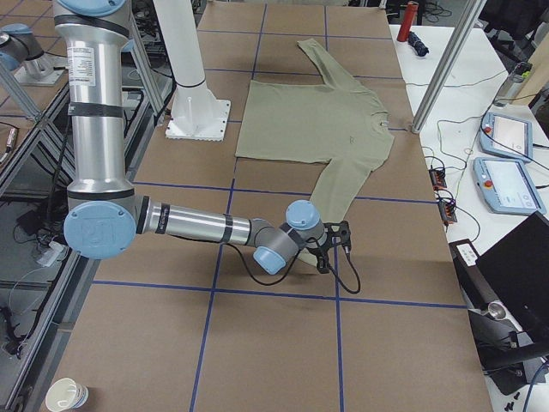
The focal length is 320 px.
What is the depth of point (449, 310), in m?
0.980
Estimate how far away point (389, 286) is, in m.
1.031
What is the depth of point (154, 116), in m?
1.436
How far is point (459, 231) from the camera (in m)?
1.268
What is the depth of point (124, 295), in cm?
101.0
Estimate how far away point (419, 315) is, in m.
0.980
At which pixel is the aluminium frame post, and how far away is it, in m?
(469, 15), 1.013 m
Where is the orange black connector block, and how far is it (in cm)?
(438, 179), 137.5 cm
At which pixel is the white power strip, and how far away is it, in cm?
(48, 259), 184.5 cm
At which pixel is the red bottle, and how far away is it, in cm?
(410, 14), 193.3 cm
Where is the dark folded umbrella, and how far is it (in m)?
(420, 49), 1.968 m
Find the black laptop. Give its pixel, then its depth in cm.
(516, 269), 85.9 cm
